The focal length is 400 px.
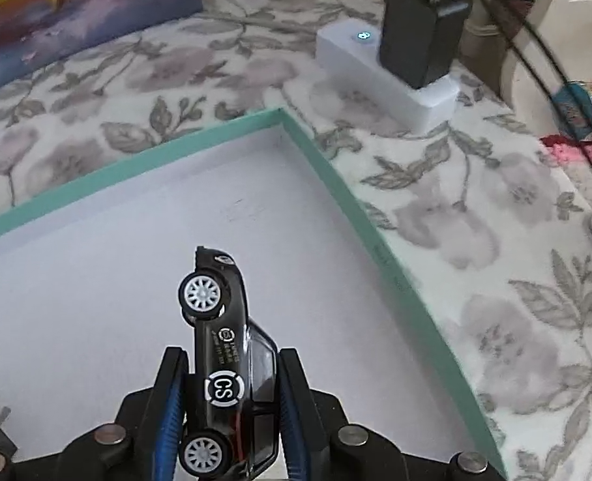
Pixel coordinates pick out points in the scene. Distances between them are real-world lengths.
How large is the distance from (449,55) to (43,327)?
0.309 metres

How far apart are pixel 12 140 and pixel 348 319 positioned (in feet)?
0.971

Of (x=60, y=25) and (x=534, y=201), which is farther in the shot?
(x=60, y=25)

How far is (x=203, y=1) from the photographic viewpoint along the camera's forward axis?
0.380 meters

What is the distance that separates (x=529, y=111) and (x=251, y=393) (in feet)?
1.133

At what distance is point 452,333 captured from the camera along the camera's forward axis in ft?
0.649

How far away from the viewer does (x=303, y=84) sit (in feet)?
0.970

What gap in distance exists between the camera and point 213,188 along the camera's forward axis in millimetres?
235

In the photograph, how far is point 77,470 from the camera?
2.27 inches

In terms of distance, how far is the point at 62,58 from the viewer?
328 mm

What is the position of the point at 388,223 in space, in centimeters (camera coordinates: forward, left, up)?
(23.2, -5.5, 1.0)

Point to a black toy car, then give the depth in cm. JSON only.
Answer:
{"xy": [225, 367], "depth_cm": 10.1}

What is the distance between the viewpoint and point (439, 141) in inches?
10.69

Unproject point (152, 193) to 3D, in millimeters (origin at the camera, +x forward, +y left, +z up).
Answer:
(231, 87, 29)

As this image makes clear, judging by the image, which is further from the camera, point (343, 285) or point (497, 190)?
point (497, 190)

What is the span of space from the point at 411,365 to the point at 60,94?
0.345 m

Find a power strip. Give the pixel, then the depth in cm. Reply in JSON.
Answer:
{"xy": [382, 75], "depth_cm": 26.6}

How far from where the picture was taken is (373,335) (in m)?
0.194

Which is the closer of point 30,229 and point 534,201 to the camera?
point 30,229
